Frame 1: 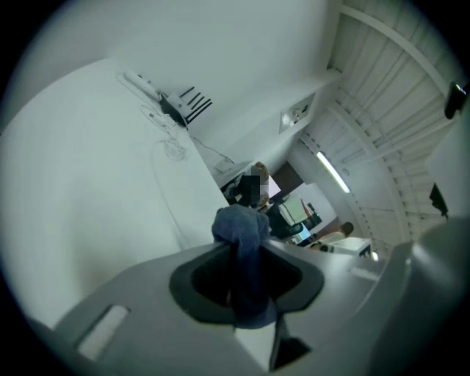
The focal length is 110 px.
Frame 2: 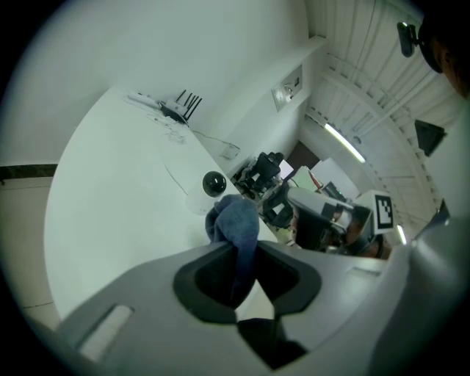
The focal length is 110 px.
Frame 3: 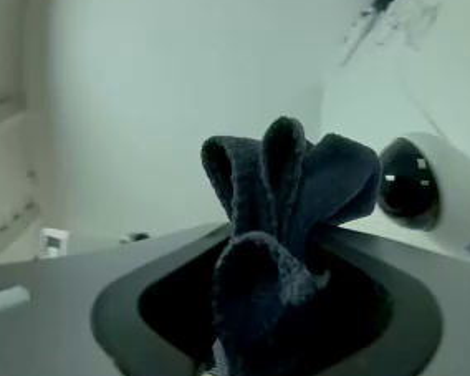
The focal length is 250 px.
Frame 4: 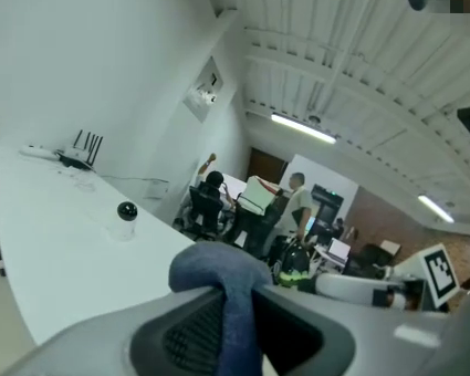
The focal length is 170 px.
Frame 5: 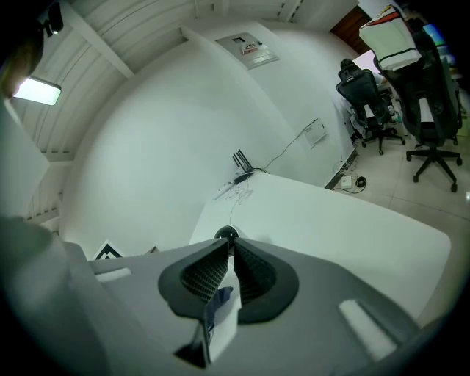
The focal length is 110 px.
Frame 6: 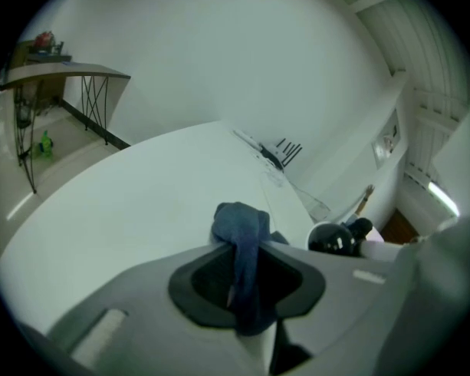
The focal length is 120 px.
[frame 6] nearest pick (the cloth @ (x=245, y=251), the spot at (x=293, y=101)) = The cloth @ (x=245, y=251).
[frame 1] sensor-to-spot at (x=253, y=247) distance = 9.7 cm.
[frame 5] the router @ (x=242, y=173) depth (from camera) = 86.1 cm.
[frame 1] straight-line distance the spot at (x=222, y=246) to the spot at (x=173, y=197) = 18.4 cm.
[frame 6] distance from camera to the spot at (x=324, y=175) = 95.2 cm.
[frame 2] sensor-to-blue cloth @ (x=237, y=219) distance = 10.8 cm.
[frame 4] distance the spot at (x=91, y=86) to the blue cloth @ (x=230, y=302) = 141.9 cm.
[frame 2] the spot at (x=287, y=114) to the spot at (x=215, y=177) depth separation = 132.8 cm.
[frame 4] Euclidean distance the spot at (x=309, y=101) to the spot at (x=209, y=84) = 167.0 cm.
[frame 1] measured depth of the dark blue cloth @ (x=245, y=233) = 10.0 cm.
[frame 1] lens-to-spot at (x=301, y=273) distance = 5.2 cm.
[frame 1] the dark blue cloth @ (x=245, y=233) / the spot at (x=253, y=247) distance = 1.6 cm.
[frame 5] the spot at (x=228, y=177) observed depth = 113.2 cm.
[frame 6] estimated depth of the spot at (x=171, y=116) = 81.9 cm.
